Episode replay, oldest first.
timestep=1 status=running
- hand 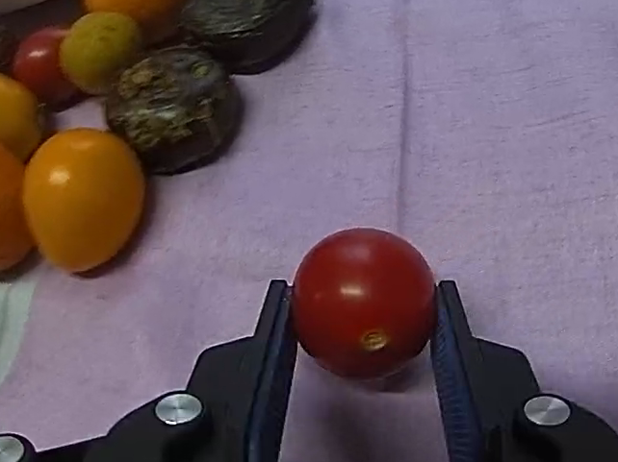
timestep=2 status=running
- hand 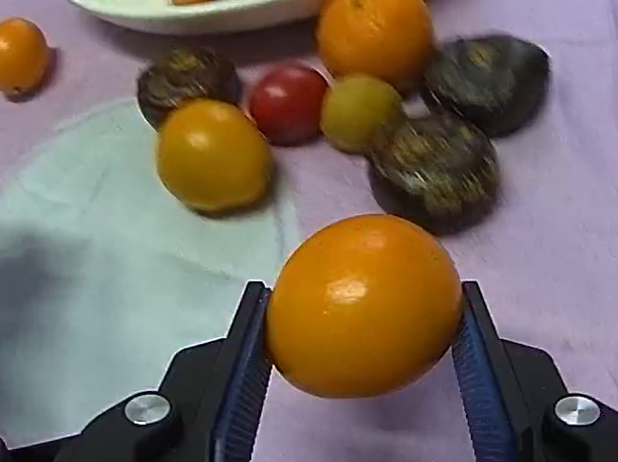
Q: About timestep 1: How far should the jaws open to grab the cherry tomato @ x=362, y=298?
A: 2.6cm.
